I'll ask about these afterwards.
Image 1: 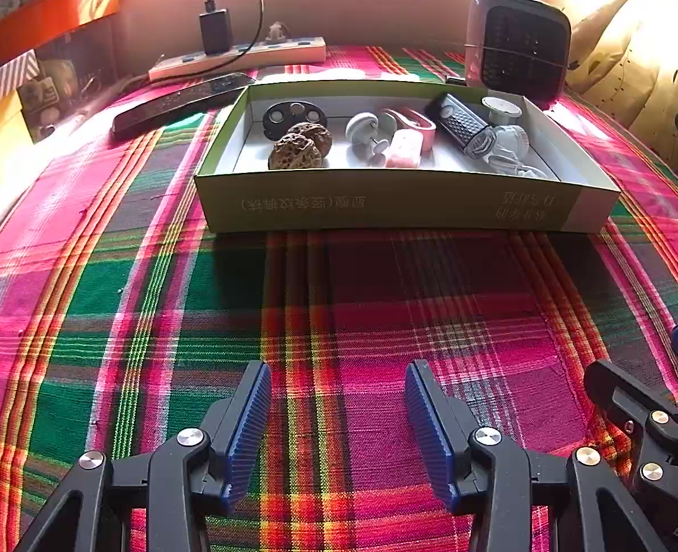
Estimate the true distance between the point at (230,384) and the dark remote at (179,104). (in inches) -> 11.7
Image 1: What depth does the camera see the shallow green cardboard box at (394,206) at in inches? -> 6.5
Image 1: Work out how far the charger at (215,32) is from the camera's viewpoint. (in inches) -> 14.8
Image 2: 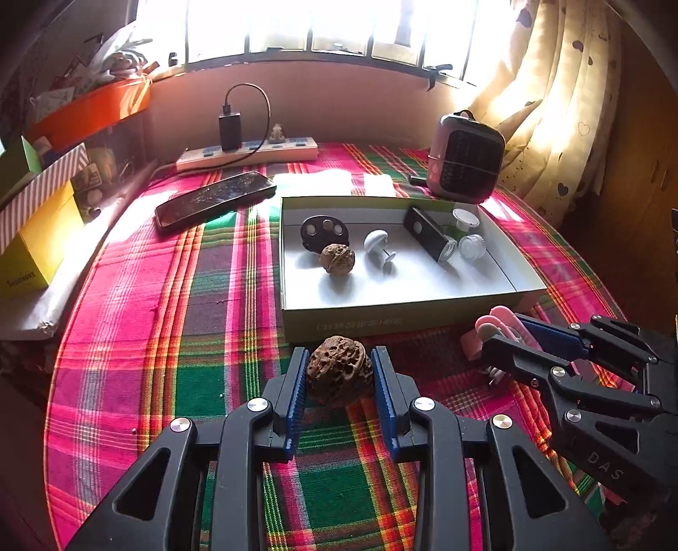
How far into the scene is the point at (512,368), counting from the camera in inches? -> 4.2
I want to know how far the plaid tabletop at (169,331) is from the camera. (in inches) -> 6.7
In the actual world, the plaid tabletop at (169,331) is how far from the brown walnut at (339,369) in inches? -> 5.9
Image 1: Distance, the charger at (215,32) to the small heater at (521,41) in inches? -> 15.3
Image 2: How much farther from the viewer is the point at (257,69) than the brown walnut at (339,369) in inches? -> 11.6
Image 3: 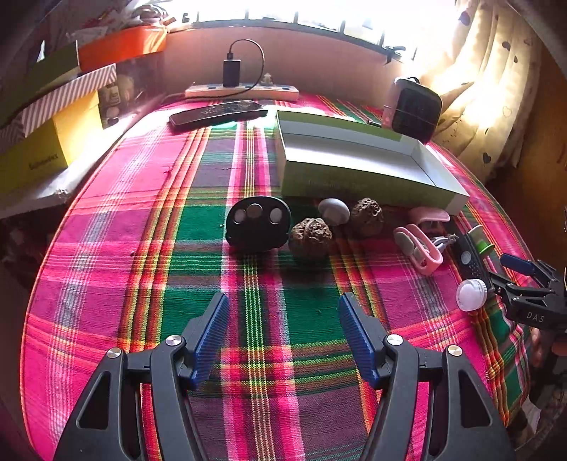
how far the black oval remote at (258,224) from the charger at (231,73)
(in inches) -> 17.1
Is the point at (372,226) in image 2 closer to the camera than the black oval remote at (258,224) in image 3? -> No.
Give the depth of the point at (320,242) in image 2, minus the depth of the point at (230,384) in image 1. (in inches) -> 4.3
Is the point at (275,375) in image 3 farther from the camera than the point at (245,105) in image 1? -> No.
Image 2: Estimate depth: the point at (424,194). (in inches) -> 14.4
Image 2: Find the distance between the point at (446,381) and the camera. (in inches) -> 6.6
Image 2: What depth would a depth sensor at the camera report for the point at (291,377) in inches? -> 3.7
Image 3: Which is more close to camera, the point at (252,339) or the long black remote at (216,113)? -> point at (252,339)
